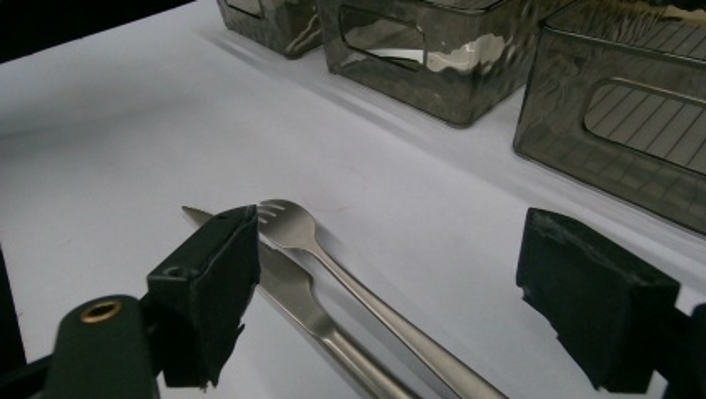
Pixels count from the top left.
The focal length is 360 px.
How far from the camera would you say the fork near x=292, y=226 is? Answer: ~7.1in.
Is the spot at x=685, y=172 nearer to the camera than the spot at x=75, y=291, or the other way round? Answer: The spot at x=685, y=172.
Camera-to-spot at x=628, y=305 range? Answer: ~2.5in.
